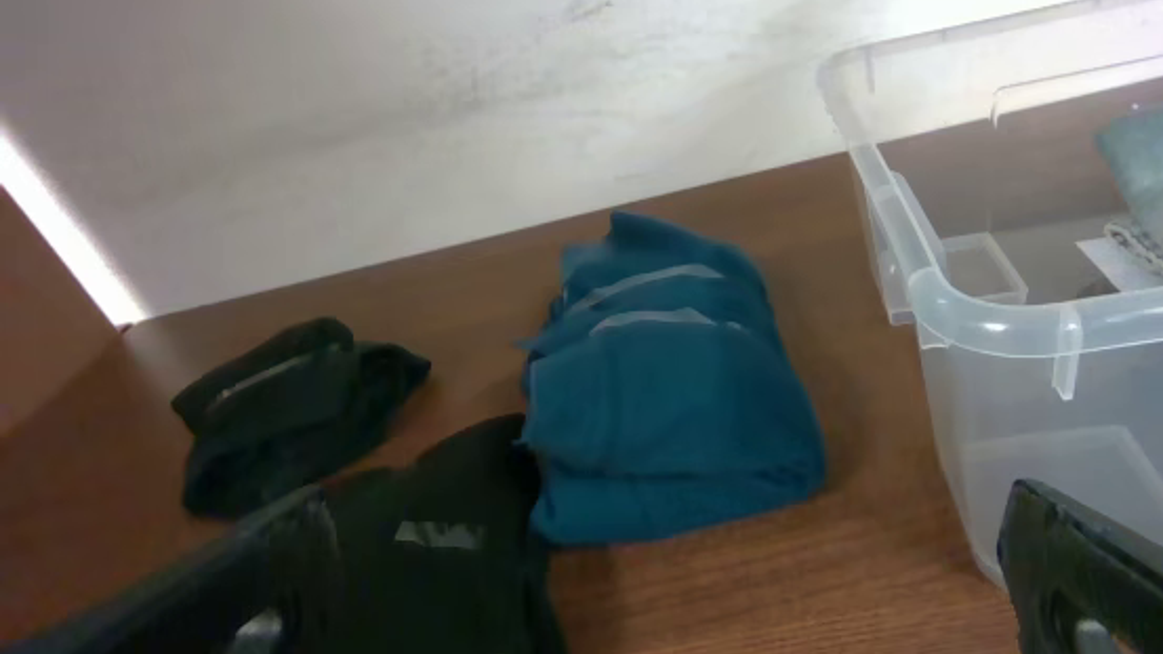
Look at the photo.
Next, the distance between the container at (1151, 396) and the blue cloth at (669, 432).
163 mm.
Would you say the blue cloth at (669, 432) is wider than 200 mm? Yes or no?
No.
the garment at (287, 413) vs the container at (1151, 396), which is further away
The garment.
What's the z-distance of the blue cloth at (669, 432) from the camera?
276 mm.
